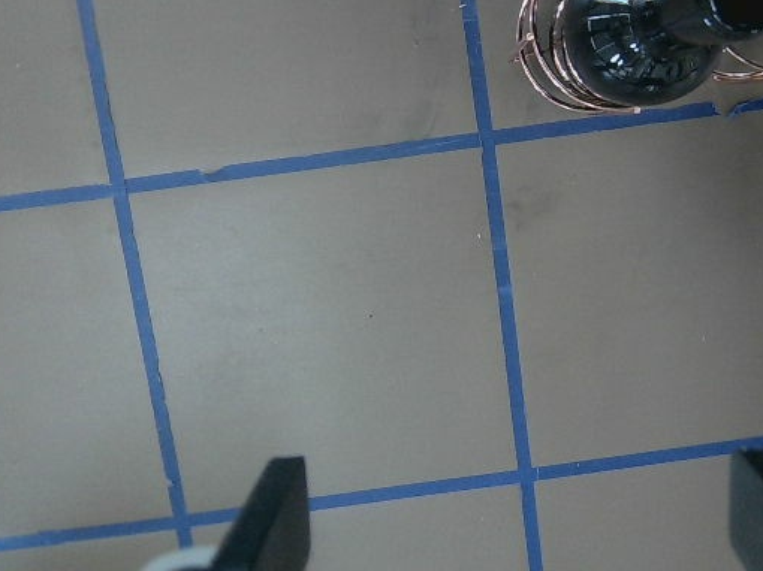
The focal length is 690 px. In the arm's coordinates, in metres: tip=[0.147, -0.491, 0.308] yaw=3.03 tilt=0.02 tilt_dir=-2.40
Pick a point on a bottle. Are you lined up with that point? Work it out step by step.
Bottle: pixel (647, 18)
Where the gripper would land: (474, 264)
Error right in the picture ≈ 0.063 m
Error up in the picture ≈ 0.125 m
Picture right, in the arm's axes = (cos(yaw), sin(yaw)) = (cos(3.03), sin(3.03)) = (-0.994, 0.111)
Picture up, in the arm's axes = (-sin(yaw), cos(yaw)) = (-0.111, -0.994)
Move = error right × picture right + error up × picture up = 0.063 × (-0.994, 0.111) + 0.125 × (-0.111, -0.994) = (-0.076, -0.117) m
New position = tip + move = (0.147, -0.491) + (-0.076, -0.117) = (0.071, -0.608) m
Length of the move = √((-0.076)² + (-0.117)²) = 0.140 m
Lined up (within 0.02 m)? 0.140 ≥ 0.02, so no
